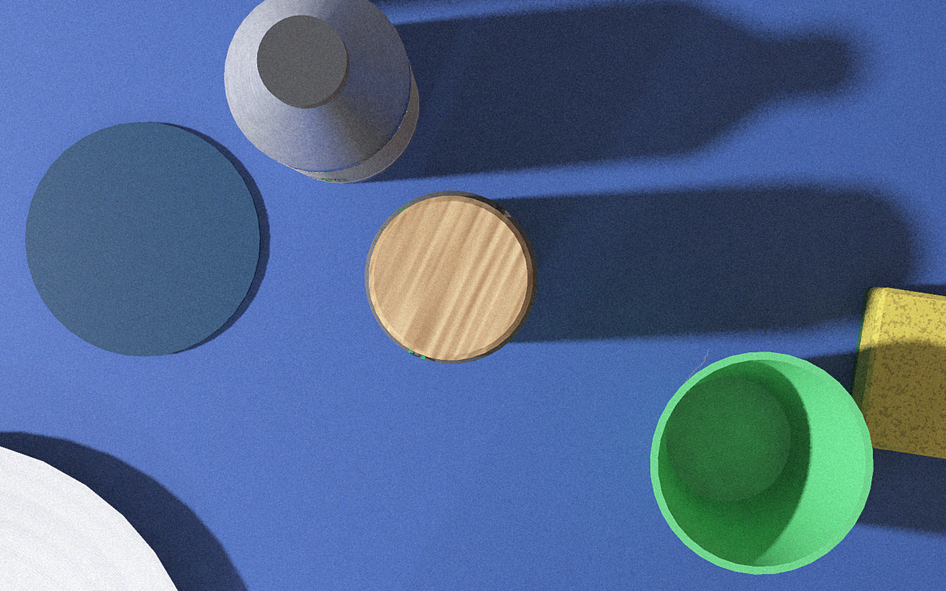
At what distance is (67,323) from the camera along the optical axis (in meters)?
0.738

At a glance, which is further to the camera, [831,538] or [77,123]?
[77,123]

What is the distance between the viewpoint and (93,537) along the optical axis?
727 mm

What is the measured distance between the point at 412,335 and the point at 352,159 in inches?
2.78

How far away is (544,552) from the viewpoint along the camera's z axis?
0.745 meters

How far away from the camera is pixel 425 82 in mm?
740

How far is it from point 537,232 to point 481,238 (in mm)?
150

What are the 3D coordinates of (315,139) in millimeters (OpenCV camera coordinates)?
(-56, -55, 599)

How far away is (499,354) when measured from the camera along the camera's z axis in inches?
29.25

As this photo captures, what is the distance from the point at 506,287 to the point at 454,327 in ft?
0.076

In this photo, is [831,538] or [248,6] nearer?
[831,538]

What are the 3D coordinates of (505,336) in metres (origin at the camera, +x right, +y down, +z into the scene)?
(0.012, 0.014, 0.596)

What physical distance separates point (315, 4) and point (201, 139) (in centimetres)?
15.6

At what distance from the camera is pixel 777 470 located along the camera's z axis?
2.429 ft

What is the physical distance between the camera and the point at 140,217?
29.03 inches

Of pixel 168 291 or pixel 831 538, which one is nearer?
pixel 831 538

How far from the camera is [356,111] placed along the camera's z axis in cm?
59.5
